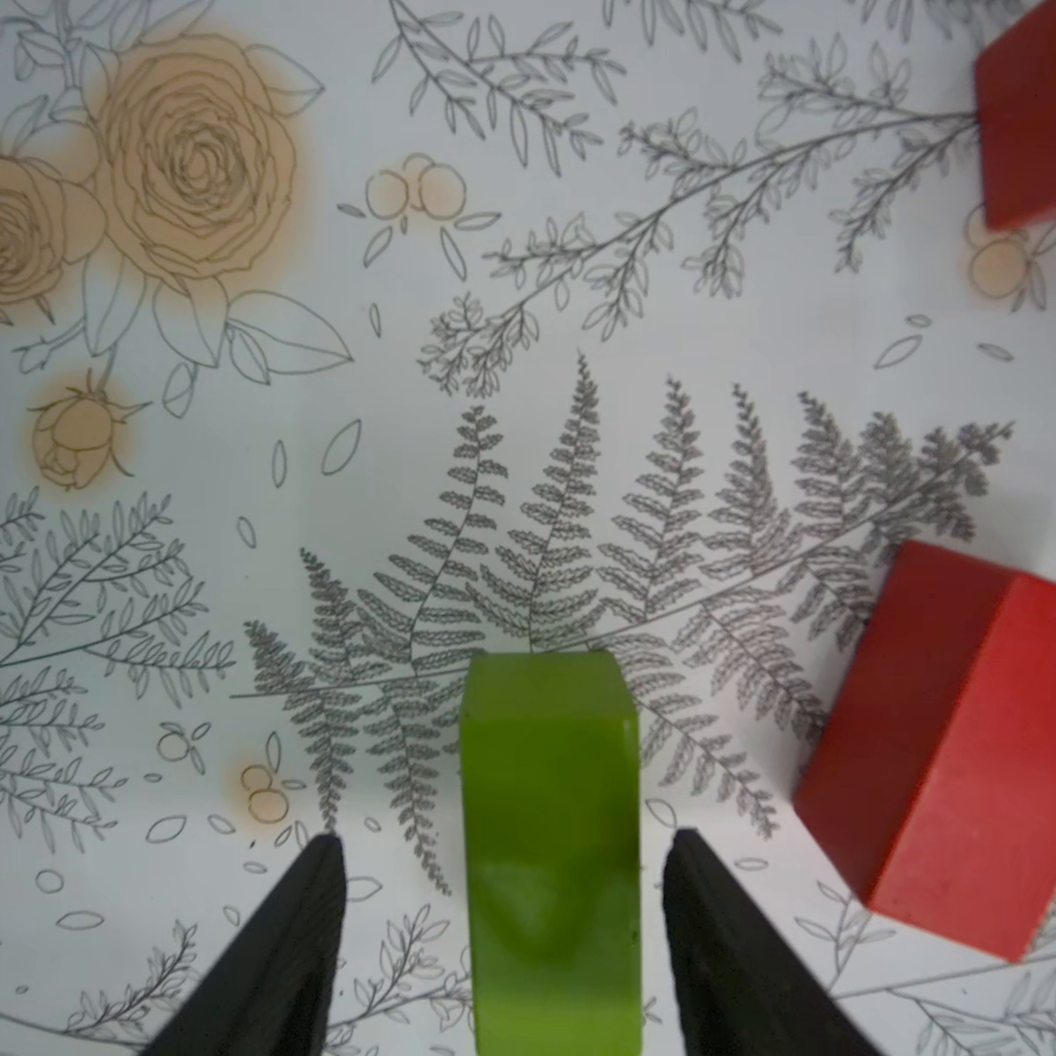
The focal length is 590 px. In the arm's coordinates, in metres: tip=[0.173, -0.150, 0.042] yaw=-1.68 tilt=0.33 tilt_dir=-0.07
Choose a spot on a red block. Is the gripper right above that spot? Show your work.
Red block: pixel (1000, 684)
Where the gripper would land: (496, 859)
Gap right in the image ≈ 0.080 m
Gap up in the image ≈ 0.026 m
Image right, in the arm's axes = (cos(yaw), sin(yaw)) = (cos(-1.68), sin(-1.68)) = (-0.109, -0.994)
Image up, in the arm's axes = (-sin(yaw), cos(yaw)) = (0.994, -0.109)
Move = gap right × image right + gap up × image up = 0.080 × (-0.109, -0.994) + 0.026 × (0.994, -0.109) = (0.017, -0.082) m
New position = tip + move = (0.173, -0.150) + (0.017, -0.082) = (0.190, -0.232) m
Distance to move = √(0.017² + (-0.082)²) = 0.084 m
Lined up (within 0.02 m)? 0.084 ≥ 0.02, so no
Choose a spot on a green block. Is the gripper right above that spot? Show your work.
Green block: pixel (548, 709)
Where the gripper would land: (496, 859)
Gap right in the image ≈ 0.008 m
Gap up in the image ≈ 0.022 m
Image right, in the arm's axes = (cos(yaw), sin(yaw)) = (cos(-1.68), sin(-1.68)) = (-0.109, -0.994)
Image up, in the arm's axes = (-sin(yaw), cos(yaw)) = (0.994, -0.109)
Move = gap right × image right + gap up × image up = 0.008 × (-0.109, -0.994) + 0.022 × (0.994, -0.109) = (0.021, -0.010) m
New position = tip + move = (0.173, -0.150) + (0.021, -0.010) = (0.194, -0.160) m
Distance to move = √(0.021² + (-0.010)²) = 0.023 m
Lined up (within 0.02 m)? 0.023 ≥ 0.02, so no
